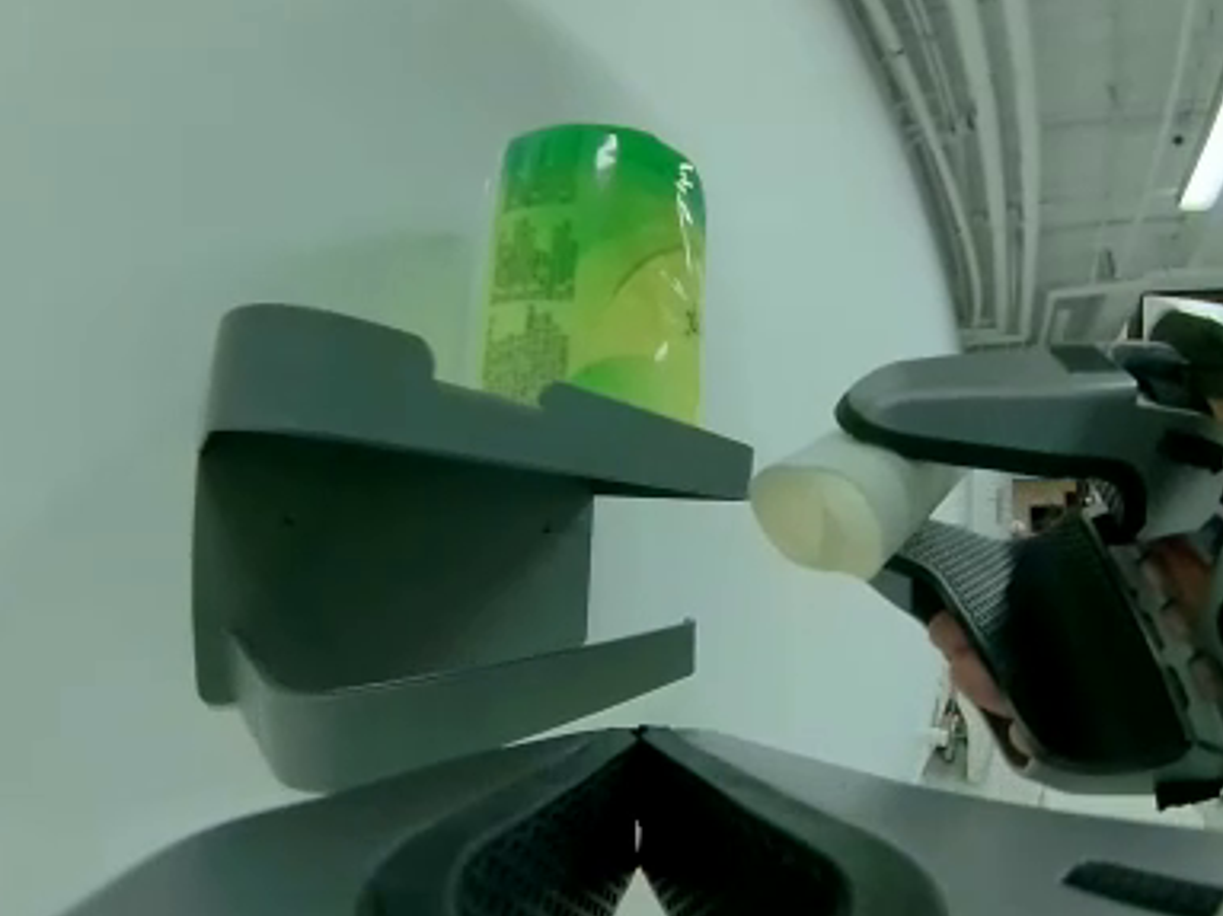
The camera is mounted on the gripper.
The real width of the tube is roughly 4.8 centimeters.
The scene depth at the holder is 16.6 centimeters.
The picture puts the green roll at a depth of 13.4 centimeters.
